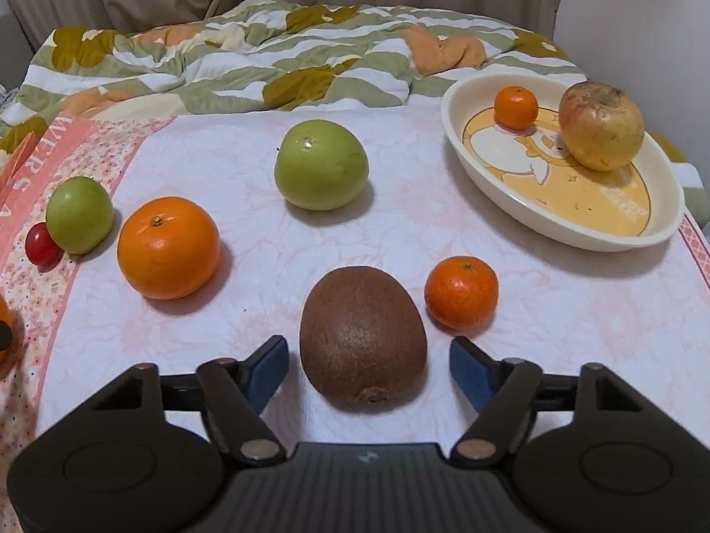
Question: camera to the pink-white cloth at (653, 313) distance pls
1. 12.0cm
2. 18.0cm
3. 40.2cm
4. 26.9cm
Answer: 2

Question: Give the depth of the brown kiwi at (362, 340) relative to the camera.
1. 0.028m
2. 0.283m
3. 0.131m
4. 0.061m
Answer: 3

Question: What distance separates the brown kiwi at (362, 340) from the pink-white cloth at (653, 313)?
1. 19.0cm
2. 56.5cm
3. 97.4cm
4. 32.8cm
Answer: 1

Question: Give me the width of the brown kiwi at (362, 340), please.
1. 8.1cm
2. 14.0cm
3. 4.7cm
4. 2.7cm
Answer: 3

